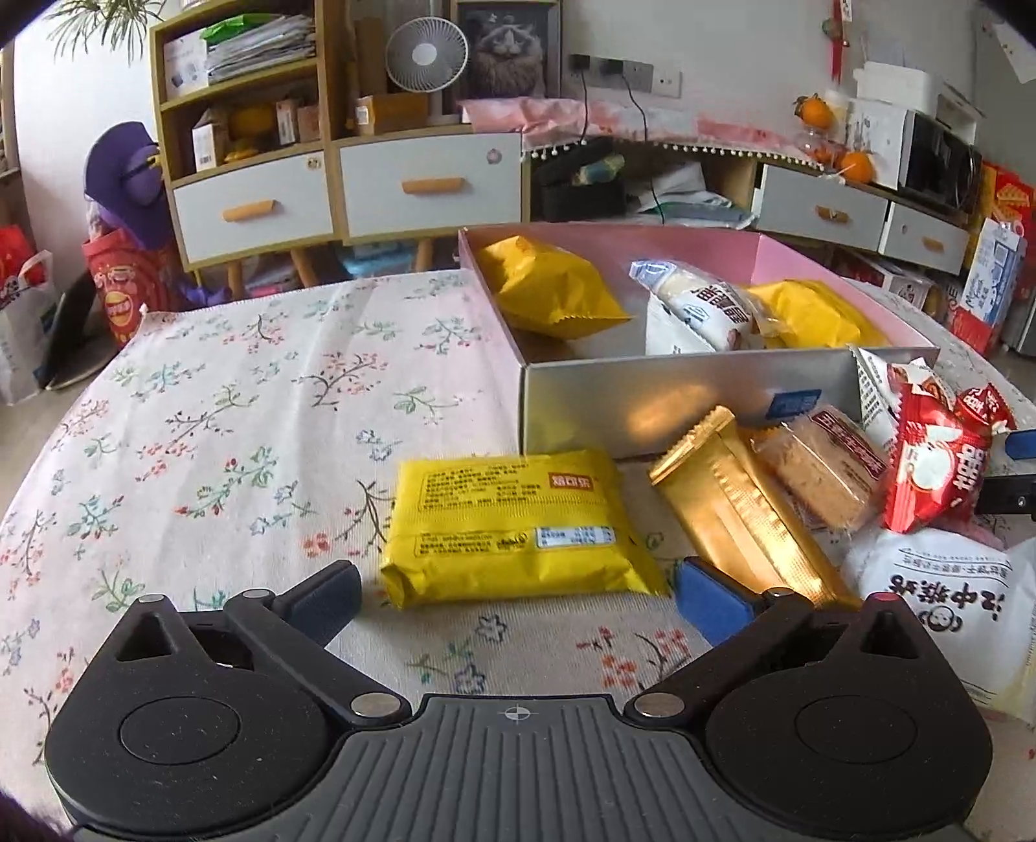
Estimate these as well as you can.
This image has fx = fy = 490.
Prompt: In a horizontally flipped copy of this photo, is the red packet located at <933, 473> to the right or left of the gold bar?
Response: left

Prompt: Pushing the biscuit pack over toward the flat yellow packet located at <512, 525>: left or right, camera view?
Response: left

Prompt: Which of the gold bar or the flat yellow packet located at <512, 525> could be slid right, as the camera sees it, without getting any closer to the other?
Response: the gold bar

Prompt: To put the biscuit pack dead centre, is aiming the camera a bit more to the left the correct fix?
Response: no

